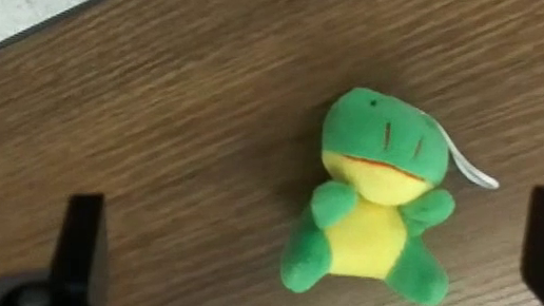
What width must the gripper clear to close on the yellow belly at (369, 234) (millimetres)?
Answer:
approximately 26 mm
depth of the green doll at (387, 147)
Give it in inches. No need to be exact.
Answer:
approximately 9 in
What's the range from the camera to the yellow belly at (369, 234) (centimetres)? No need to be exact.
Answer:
approximately 24 cm
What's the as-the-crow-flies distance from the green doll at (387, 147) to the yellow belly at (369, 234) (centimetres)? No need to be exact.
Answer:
approximately 3 cm
